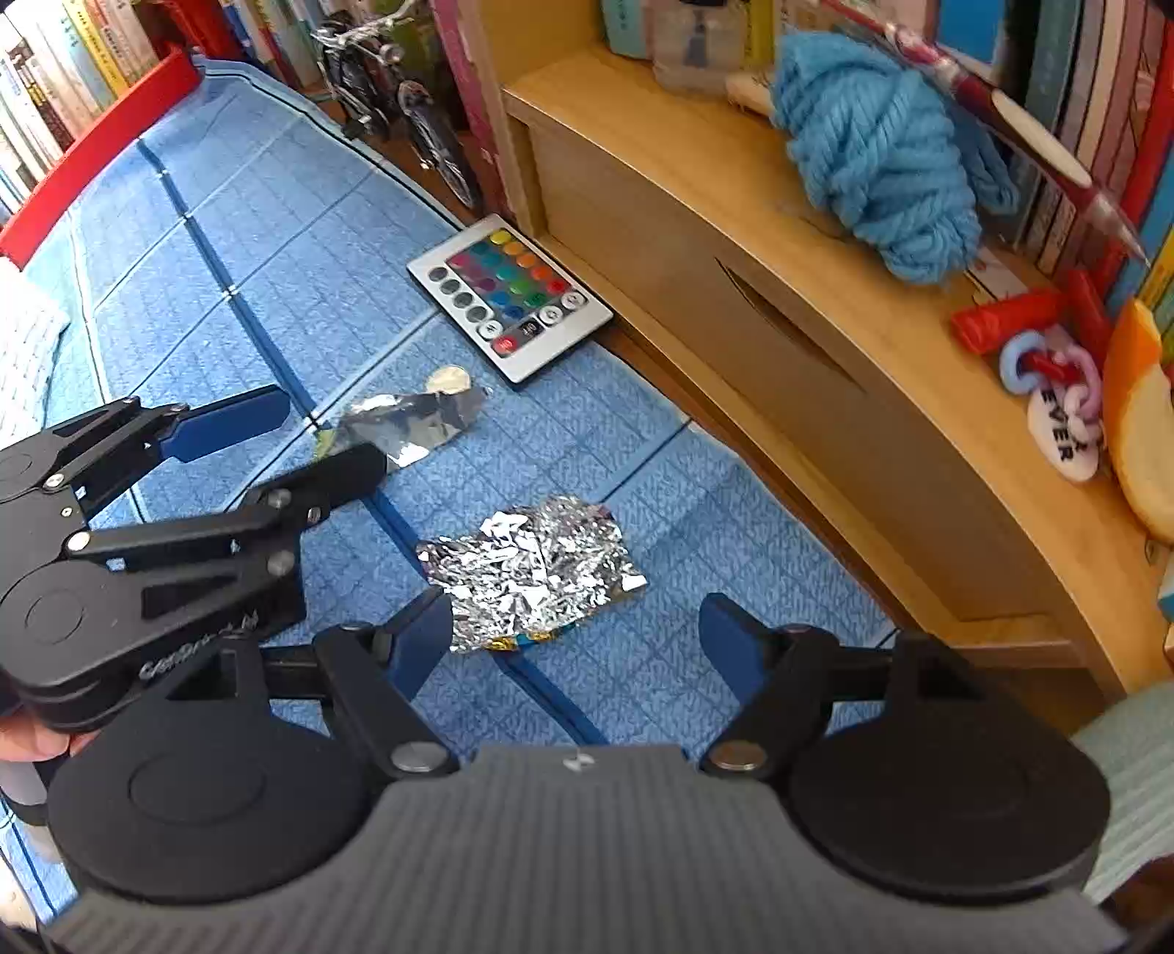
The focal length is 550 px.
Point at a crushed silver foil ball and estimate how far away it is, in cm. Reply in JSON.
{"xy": [540, 568], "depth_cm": 17.7}
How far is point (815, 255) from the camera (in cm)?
11.8
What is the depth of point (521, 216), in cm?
21.6
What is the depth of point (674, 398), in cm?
20.5
